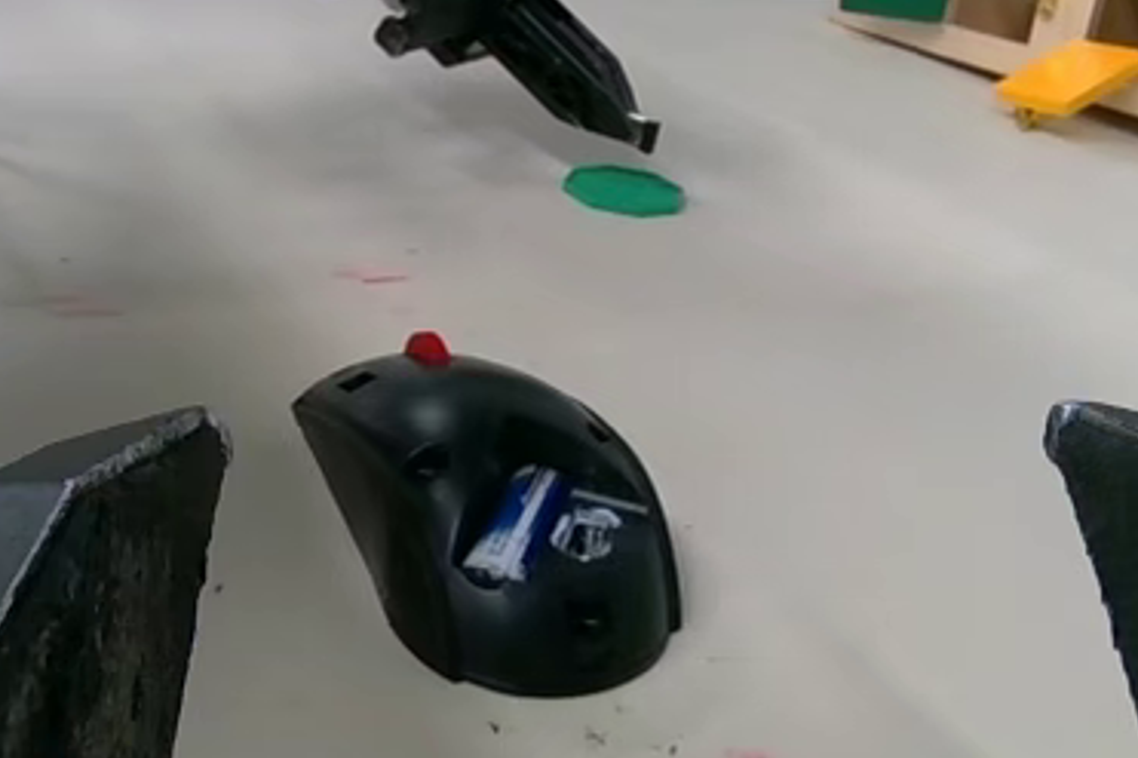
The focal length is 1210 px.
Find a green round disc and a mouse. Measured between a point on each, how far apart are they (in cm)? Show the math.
Green round disc: pixel (618, 191), depth ≈ 47.0 cm
Mouse: pixel (507, 523), depth ≈ 23.5 cm
Offset across the image ≈ 10.8 cm
Depth offset = 47.0 - 23.5 = 23.5 cm
Straight-line distance = √(offset across the image² + depth offset²) = √(10.8² + 23.5²) = 25.9 cm
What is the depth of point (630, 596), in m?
0.23
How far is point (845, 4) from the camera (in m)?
0.84
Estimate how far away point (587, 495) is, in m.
0.24
